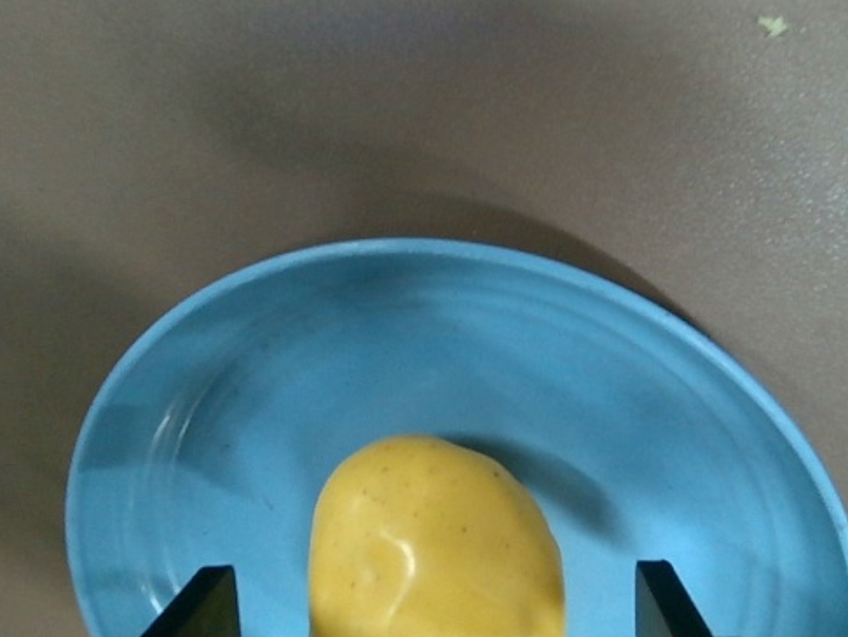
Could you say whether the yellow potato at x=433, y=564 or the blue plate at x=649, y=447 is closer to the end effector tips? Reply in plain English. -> The answer is the yellow potato.
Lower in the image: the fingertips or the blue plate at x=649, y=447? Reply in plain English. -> The fingertips are lower in the image.
